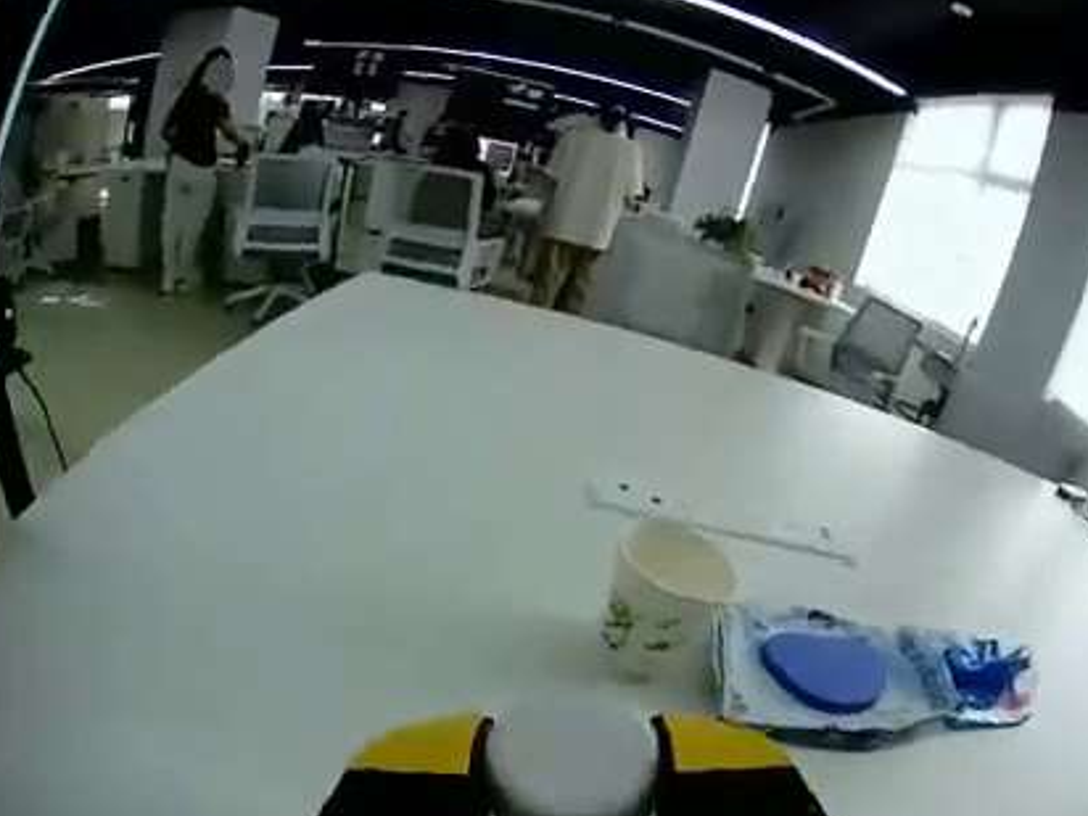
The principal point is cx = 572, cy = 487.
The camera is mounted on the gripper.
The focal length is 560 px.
xyz of the paper cup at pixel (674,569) relative to the camera, in mm, axes x right, y down, z forward.
(62, 59, 335)
